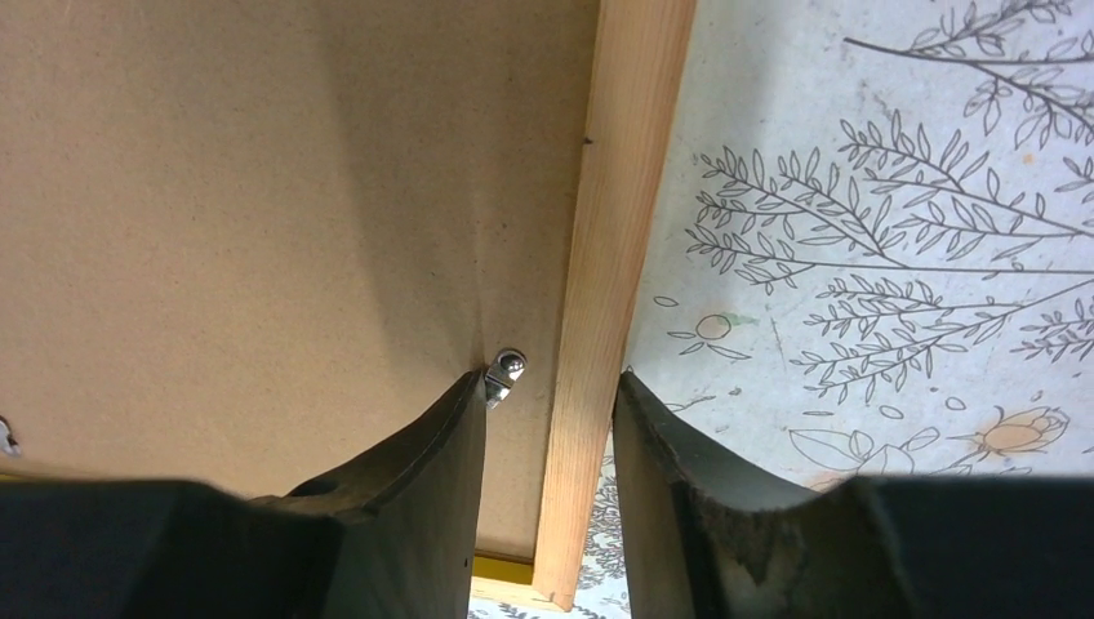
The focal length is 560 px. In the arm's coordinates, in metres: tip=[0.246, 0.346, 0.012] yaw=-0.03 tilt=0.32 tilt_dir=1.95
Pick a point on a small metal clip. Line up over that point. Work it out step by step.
Small metal clip: at (507, 368)
Spot straight below the gripper: (551, 374)
Error right in the picture ≈ -0.012 m
Error up in the picture ≈ 0.001 m
Picture right, in the arm's axes = (cos(yaw), sin(yaw)) = (cos(-0.03), sin(-0.03)) = (1.000, -0.030)
Picture up, in the arm's axes = (-sin(yaw), cos(yaw)) = (0.030, 1.000)
Move = error right · picture right + error up · picture up = -0.012 · (1.000, -0.030) + 0.001 · (0.030, 1.000) = (-0.012, 0.001) m
New position = tip + move = (0.246, 0.346) + (-0.012, 0.001) = (0.234, 0.347) m
Distance to move = √((-0.012)² + 0.001²) = 0.012 m
Lined up before moving (within 0.02 m)? 0.012 < 0.02, so yes
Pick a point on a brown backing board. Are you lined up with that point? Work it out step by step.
Brown backing board: at (290, 164)
Spot straight below the gripper: (551, 374)
Error right in the picture ≈ -0.060 m
Error up in the picture ≈ 0.057 m
Picture right, in the arm's axes = (cos(yaw), sin(yaw)) = (cos(-0.03), sin(-0.03)) = (1.000, -0.030)
Picture up, in the arm's axes = (-sin(yaw), cos(yaw)) = (0.030, 1.000)
Move = error right · picture right + error up · picture up = -0.060 · (1.000, -0.030) + 0.057 · (0.030, 1.000) = (-0.058, 0.059) m
New position = tip + move = (0.246, 0.346) + (-0.058, 0.059) = (0.188, 0.405) m
Distance to move = √((-0.058)² + 0.059²) = 0.083 m
Lined up (within 0.02 m)? 0.083 ≥ 0.02, so no
